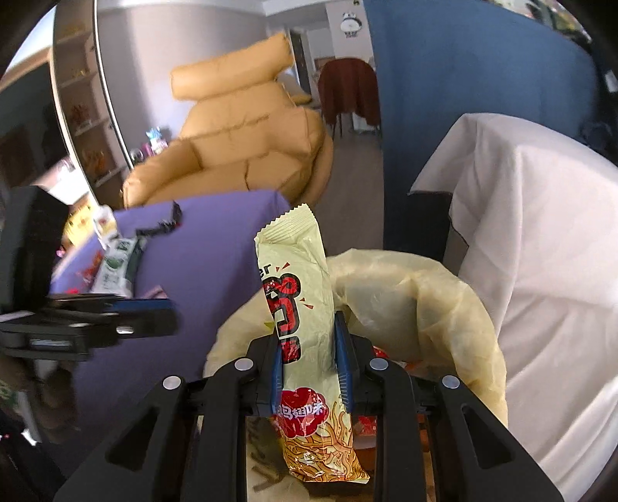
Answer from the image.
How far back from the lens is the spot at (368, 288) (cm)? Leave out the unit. 20.4
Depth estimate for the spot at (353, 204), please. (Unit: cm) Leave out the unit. 138.4
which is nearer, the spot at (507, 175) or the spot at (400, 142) spot at (507, 175)
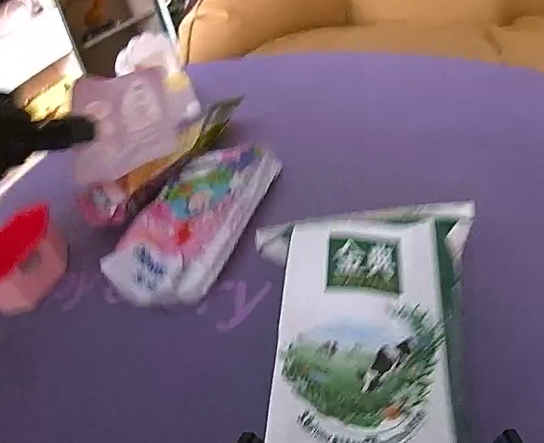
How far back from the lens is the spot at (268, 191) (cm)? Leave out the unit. 25.1
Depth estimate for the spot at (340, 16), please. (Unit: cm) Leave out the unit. 82.9
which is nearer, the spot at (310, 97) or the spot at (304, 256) spot at (304, 256)
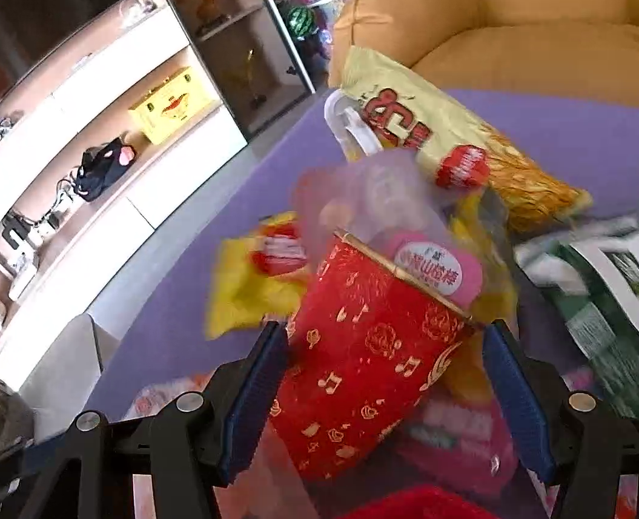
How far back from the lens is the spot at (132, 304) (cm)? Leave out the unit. 131.9
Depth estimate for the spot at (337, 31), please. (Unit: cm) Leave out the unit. 44.4
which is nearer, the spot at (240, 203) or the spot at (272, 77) spot at (240, 203)
